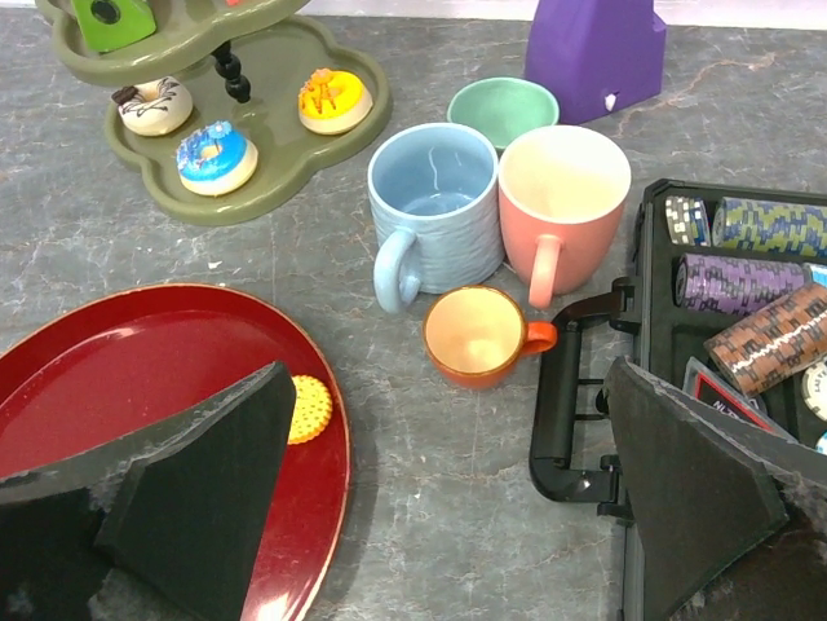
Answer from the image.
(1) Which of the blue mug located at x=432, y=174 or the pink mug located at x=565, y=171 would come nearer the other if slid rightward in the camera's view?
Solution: the blue mug
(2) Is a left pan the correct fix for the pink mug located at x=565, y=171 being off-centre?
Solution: no
